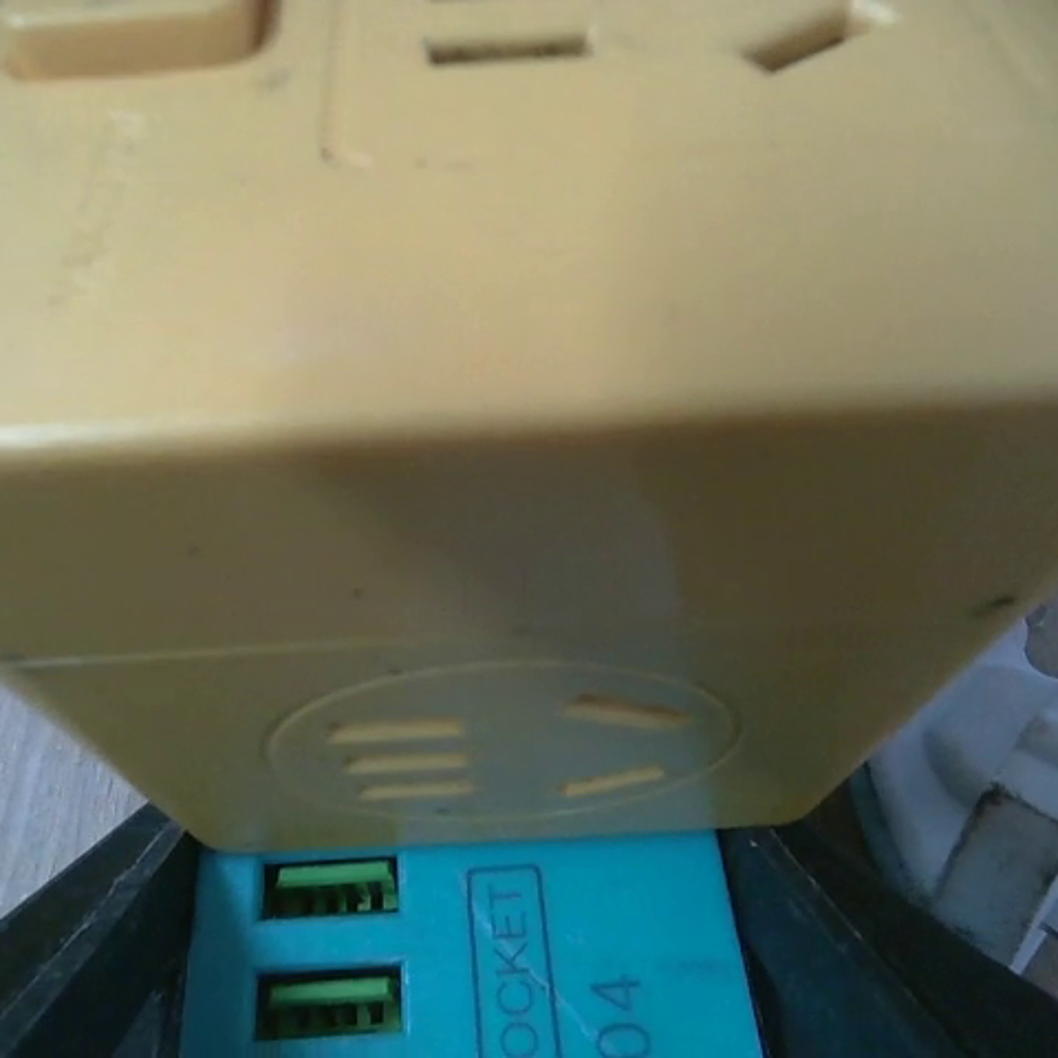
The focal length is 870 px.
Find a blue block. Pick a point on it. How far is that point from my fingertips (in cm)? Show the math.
Where the fingertips would meet: pixel (466, 828), depth ≈ 9.6 cm
Blue block: pixel (538, 948), depth ≈ 7.0 cm
Ahead = object depth − fingertip depth = 7.0 − 9.6 = -2.6 cm
Right of the fingertips ≈ 0.6 cm
Down from the fingertips ≈ 0.1 cm
Straight-line distance = √(ahead² + right² + down²) = √((-2.6)² + 0.6² + 0.1²) = 2.7 cm
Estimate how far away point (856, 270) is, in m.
0.032
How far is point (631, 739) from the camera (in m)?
0.054
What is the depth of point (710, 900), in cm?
7.6
